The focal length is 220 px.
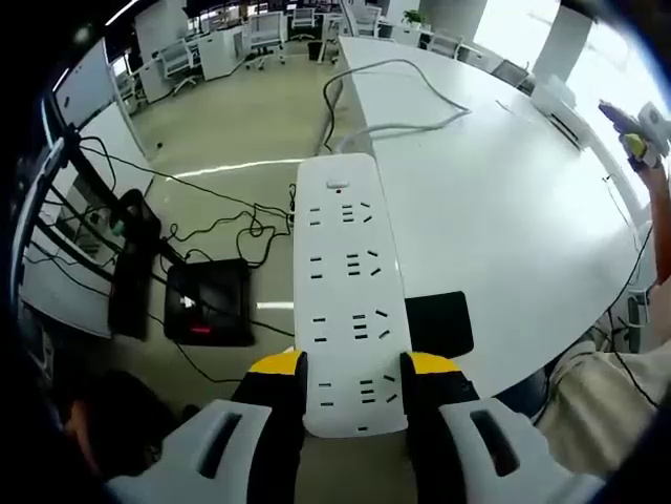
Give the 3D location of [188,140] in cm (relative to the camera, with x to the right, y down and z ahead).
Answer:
(-135.1, -92.7, 129.0)

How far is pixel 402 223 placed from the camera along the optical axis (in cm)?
18.6

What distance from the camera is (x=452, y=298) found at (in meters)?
0.156

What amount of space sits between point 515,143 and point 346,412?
1.692ft

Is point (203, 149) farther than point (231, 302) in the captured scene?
Yes

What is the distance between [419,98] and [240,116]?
1.780 m

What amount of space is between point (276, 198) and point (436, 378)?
45.10 inches

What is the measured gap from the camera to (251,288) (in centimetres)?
88.2

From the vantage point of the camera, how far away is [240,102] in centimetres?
157.4

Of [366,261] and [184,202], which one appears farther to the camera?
[184,202]

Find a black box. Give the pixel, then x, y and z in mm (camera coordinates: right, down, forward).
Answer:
[210, 306], at (-566, 220, 743)

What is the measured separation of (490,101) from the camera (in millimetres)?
423

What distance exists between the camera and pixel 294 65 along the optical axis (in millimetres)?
2130

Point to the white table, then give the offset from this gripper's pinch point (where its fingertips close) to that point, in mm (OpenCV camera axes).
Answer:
(503, 210), offset (188, -100, 92)

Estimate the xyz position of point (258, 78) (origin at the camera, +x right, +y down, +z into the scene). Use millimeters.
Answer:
(-1111, -2095, 1880)

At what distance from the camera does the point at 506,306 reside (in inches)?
6.43

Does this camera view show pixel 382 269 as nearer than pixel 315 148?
Yes

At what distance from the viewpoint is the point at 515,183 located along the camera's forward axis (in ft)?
0.817

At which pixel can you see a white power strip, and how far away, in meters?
(346,284), 0.142 meters

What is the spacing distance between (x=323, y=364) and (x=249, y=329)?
82.1cm
